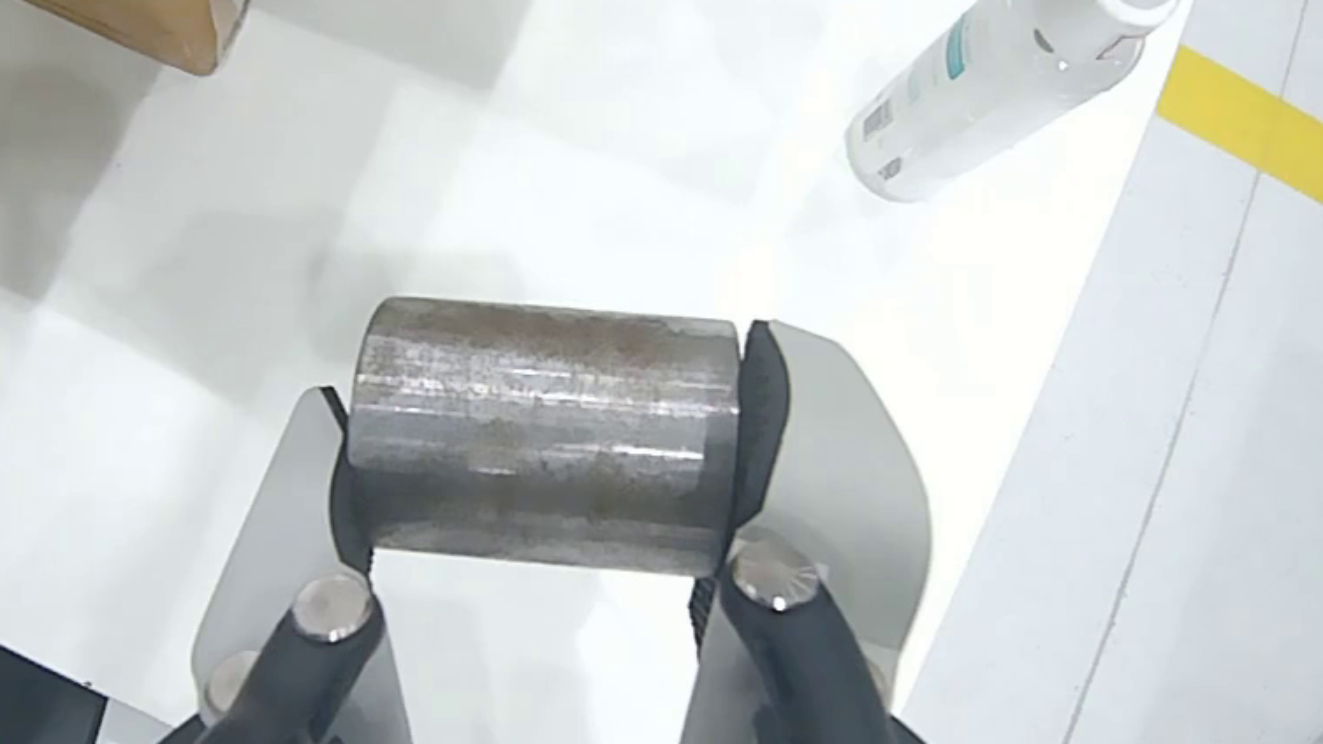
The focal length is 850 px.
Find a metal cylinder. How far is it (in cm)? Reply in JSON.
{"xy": [504, 430], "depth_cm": 10.7}
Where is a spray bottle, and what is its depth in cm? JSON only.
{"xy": [1067, 23], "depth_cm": 19.2}
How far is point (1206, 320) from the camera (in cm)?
92.5
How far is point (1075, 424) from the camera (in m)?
0.90
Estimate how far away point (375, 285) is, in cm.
28.4
